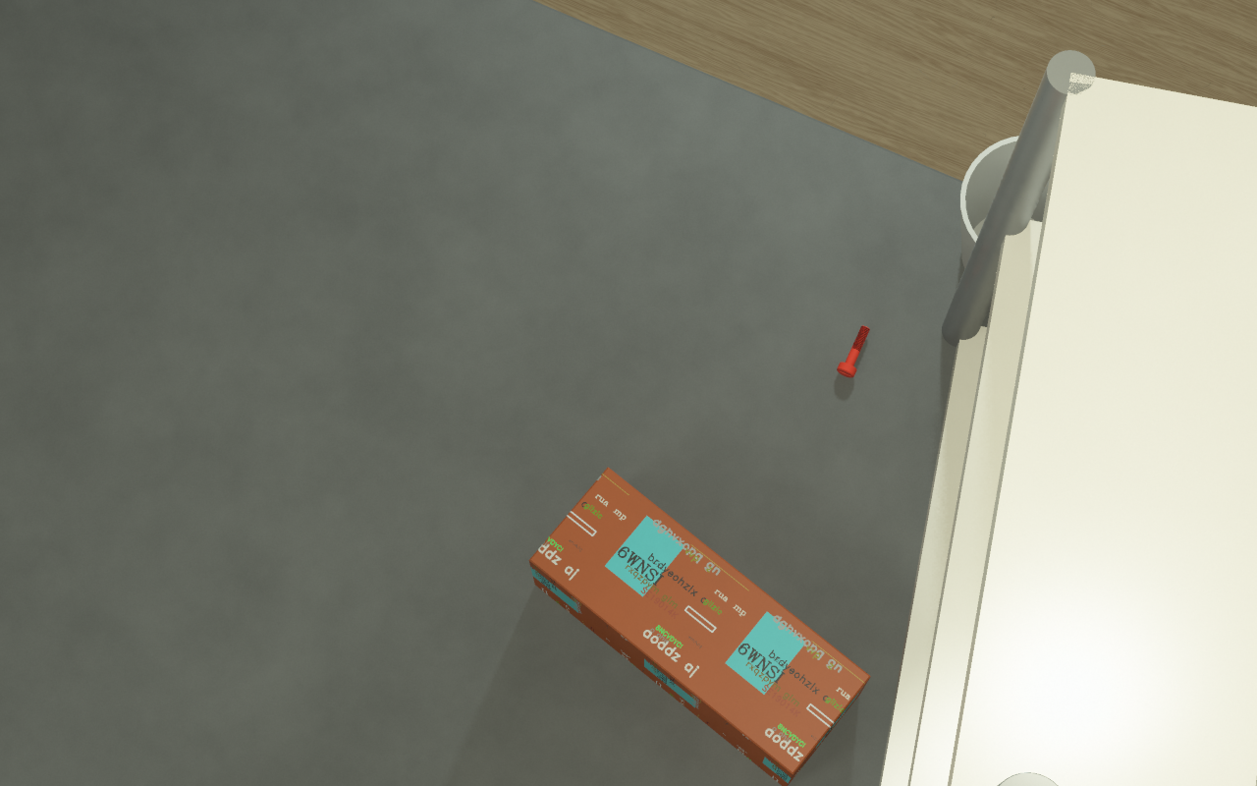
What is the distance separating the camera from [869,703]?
4.372 ft

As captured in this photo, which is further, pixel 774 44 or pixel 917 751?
pixel 774 44

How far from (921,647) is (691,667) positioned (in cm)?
14.8

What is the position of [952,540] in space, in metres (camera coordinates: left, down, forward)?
(-0.164, 0.075, 1.159)

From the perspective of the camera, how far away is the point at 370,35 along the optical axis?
145.2 centimetres

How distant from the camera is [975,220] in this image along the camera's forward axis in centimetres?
140.0

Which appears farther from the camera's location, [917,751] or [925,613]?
[925,613]

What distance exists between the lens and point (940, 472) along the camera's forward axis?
1.355 metres

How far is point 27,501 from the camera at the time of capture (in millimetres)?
1370

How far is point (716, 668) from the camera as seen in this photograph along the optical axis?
126.6cm

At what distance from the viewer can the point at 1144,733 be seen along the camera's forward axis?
94.5 cm

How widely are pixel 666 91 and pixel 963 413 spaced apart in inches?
10.95

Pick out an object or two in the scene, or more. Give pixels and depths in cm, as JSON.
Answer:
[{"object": "bolt", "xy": [853, 354], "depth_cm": 138.2}]

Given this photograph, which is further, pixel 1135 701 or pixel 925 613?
pixel 925 613

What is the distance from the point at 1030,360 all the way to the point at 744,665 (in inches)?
13.43

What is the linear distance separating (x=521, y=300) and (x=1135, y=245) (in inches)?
19.39

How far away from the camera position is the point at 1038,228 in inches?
47.28

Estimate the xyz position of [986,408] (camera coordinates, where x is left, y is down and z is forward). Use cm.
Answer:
(-18.4, 0.8, 117.4)
